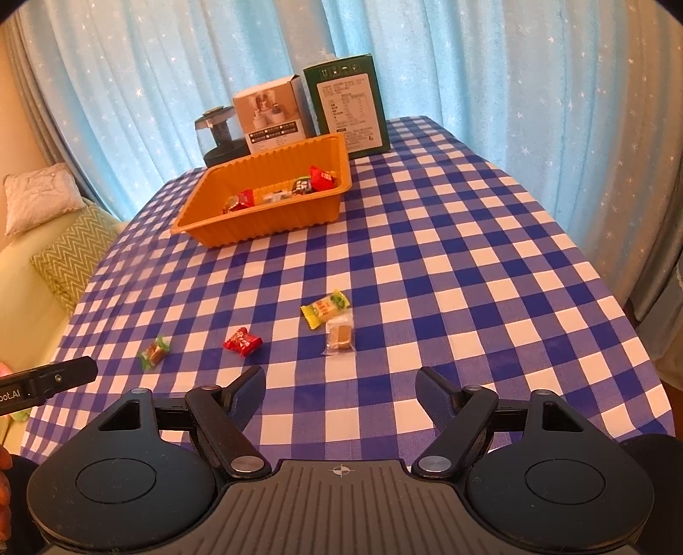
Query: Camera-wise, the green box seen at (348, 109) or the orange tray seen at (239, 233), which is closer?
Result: orange tray
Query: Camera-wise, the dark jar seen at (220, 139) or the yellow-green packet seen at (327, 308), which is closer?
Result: yellow-green packet
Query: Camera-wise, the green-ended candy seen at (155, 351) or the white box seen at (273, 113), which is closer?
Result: green-ended candy
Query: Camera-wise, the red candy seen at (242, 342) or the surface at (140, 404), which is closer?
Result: surface at (140, 404)
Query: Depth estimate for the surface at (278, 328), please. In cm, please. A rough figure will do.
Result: 33
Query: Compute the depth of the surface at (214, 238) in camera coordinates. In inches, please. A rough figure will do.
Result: 18
